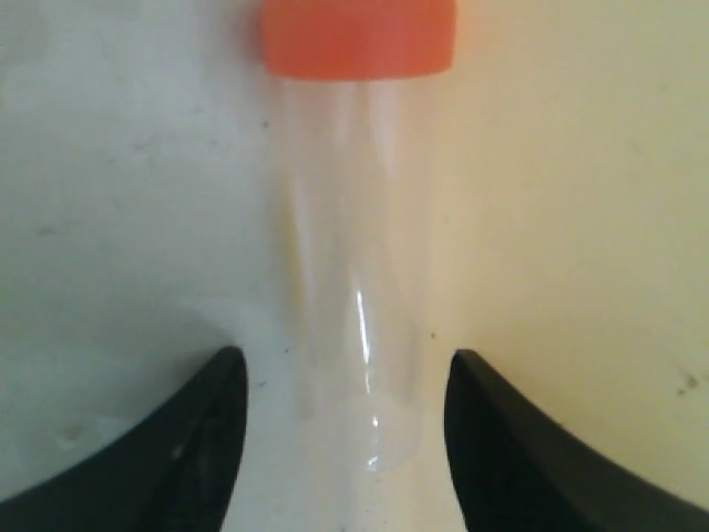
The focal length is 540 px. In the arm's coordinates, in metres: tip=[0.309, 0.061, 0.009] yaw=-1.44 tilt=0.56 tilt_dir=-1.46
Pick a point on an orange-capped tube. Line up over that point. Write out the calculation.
Orange-capped tube: at (356, 277)
Where the gripper would land: (327, 364)
Error right in the image ≈ 0.006 m
Error up in the image ≈ 0.021 m
Image right, in the arm's axes = (cos(yaw), sin(yaw)) = (cos(-1.44), sin(-1.44)) = (0.130, -0.991)
Image up, in the arm's axes = (-sin(yaw), cos(yaw)) = (0.991, 0.130)
Move = error right · image right + error up · image up = 0.006 · (0.130, -0.991) + 0.021 · (0.991, 0.130) = (0.022, -0.003) m
Goal = tip + move = (0.309, 0.061) + (0.022, -0.003) = (0.331, 0.058) m
Distance to move = √(0.022² + (-0.003)²) = 0.022 m
Lined up to begin with (within 0.02 m)? 0.022 ≥ 0.02, so no
